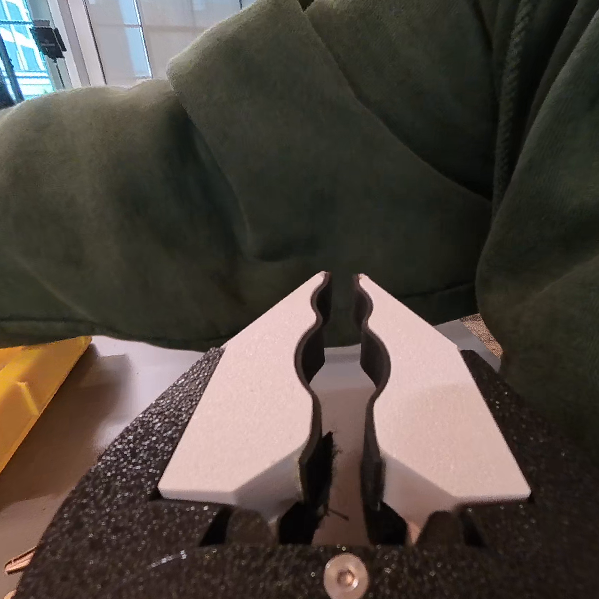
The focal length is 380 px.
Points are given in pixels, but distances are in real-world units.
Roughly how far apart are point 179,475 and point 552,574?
0.060 meters

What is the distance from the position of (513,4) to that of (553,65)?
0.109 feet

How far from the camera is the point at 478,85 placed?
0.145 metres

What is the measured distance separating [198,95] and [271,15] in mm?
39

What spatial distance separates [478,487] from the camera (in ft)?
0.197

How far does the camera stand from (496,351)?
0.297 m

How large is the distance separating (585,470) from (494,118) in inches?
6.24

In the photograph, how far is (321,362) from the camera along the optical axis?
0.109m

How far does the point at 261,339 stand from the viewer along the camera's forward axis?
0.100 meters

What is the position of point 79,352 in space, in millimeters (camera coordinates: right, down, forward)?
(-155, 40, 292)

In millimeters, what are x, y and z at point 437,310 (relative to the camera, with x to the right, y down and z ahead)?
(74, 7, 192)

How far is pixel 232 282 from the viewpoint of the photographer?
18.5 centimetres

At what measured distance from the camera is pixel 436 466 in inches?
2.53

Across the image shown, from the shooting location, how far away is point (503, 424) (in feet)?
0.231

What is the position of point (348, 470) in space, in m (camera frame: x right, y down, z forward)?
(0.028, 0.096, 0.204)

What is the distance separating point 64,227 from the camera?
0.573 ft
